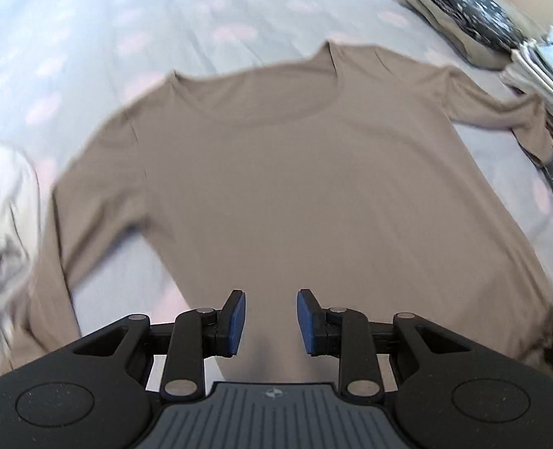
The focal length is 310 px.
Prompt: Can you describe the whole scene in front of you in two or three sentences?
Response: A tan long-sleeved top is spread out on a pale cover with faint pinkish spots. White fabric lies at the left edge, and more folded fabrics are piled in the upper right corner. My black gripper, with two blue-tipped fingers, reaches in from the bottom.

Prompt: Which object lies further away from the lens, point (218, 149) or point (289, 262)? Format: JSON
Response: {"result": "point (218, 149)"}

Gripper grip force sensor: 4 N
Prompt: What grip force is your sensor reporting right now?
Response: It reads 4 N.

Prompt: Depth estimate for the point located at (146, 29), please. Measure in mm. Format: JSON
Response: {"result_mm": 452}

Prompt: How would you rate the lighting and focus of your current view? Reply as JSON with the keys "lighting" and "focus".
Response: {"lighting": "bright daylight with soft streaks of shadow", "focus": "slightly soft"}

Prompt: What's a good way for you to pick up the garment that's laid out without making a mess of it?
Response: Pinch it gently at the shoulders and lift slowly so the fabric hangs straight without snagging the cover below.

